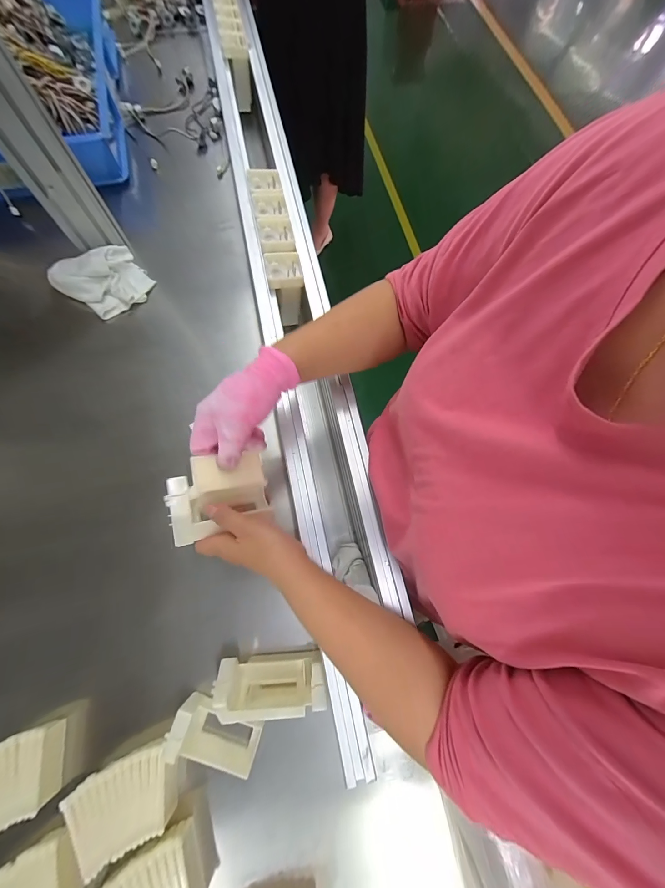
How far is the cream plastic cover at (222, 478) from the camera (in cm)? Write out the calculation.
Edge pixels: (192, 477), (263, 468)
Real span ≈ 7.4 cm
Apparent span = √((263 − 192)² + (477 − 468)²) = 72 px
Focal length ≈ 320 px
Distance from the camera = focal length × real span / apparent span = 320 × 7.4 / 72 = 32.9 cm
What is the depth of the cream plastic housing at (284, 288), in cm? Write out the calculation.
Edge pixels: (278, 252), (296, 326)
Real span ≈ 12.1 cm
Apparent span = √((296 − 278)² + (326 − 252)²) = 76 px
Distance from the camera = focal length × real span / apparent span = 320 × 12.1 / 76 = 50.9 cm
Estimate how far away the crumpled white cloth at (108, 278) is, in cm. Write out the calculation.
Edge pixels: (63, 259), (113, 319)
Real span ≈ 14.6 cm
Apparent span = √((113 − 63)² + (319 − 259)²) = 78 px
Distance from the camera = focal length × real span / apparent span = 320 × 14.6 / 78 = 59.9 cm
